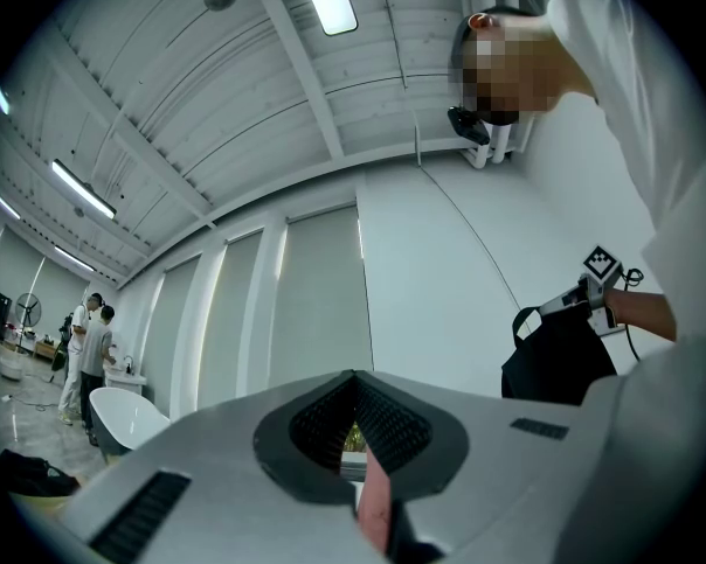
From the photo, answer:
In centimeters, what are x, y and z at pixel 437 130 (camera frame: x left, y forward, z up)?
(-74.4, 117.1, 133.4)

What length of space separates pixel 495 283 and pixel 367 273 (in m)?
0.71

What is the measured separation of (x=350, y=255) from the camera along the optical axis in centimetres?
135.5

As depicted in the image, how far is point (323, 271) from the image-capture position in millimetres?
1359

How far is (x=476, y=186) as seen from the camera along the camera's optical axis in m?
1.10

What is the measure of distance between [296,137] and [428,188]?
1.24 m

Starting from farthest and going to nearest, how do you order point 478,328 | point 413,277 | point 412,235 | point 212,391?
point 212,391
point 412,235
point 413,277
point 478,328

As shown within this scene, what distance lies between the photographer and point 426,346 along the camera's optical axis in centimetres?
78.1

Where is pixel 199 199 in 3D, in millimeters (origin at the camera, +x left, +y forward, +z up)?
(1886, 1636, 1019)

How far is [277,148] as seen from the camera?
4.448ft

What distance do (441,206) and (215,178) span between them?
2.29 m

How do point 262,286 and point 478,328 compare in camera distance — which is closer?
point 478,328

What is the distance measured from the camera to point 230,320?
1.43 metres

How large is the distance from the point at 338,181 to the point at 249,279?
4.143ft

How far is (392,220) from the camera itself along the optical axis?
1154 millimetres

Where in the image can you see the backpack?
(559, 362)

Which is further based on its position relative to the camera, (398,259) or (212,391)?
(212,391)

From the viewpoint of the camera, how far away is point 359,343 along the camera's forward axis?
1.05m
